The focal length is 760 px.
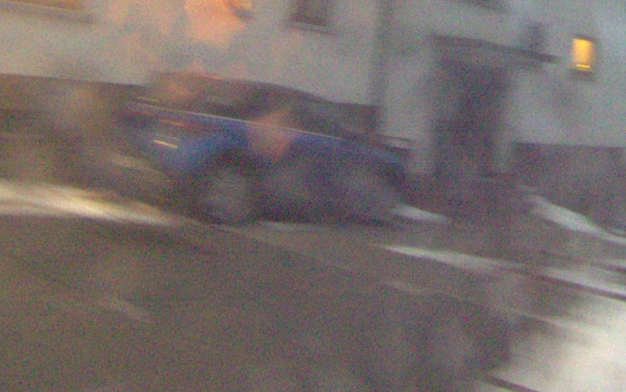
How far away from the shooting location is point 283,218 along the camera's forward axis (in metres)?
9.76

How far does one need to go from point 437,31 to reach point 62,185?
6553 mm

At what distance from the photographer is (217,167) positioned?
834 cm

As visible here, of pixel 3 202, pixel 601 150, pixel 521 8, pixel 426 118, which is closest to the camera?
pixel 3 202

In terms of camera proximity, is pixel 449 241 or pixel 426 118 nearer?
pixel 449 241

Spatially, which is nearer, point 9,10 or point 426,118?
point 9,10

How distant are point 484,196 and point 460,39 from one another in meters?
2.74

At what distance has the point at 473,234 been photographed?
36.1 feet

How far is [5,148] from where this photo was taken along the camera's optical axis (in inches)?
391

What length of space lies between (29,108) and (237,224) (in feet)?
10.5

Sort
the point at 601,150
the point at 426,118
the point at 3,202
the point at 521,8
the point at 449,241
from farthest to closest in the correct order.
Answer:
the point at 601,150, the point at 521,8, the point at 426,118, the point at 449,241, the point at 3,202

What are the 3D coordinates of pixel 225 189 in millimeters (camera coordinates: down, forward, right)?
(-80, 8552, -896)

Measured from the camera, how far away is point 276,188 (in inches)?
355

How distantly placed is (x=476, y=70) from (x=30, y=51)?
7.74 m

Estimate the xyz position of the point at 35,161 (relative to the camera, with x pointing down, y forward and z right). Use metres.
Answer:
(-0.44, 10.21, -3.34)

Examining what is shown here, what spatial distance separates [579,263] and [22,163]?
693 cm

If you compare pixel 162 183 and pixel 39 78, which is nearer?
pixel 162 183

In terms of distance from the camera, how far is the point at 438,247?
9.09 meters

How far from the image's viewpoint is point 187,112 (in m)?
8.36

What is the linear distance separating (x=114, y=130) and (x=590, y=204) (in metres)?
13.4

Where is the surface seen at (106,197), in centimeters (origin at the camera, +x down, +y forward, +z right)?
(-1, 955, -234)

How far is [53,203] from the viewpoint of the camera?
8.65m

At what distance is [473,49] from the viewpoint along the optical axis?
1284cm
